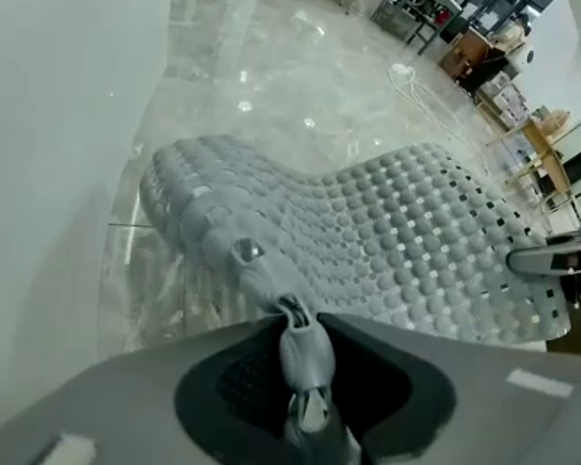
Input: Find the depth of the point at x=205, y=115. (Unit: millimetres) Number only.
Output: 436
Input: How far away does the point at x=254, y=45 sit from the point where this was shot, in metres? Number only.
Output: 0.62
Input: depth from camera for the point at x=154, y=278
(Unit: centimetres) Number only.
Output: 30
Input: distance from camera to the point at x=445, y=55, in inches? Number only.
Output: 88
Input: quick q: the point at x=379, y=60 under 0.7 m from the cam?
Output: No.
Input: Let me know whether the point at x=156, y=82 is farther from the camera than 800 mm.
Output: No.
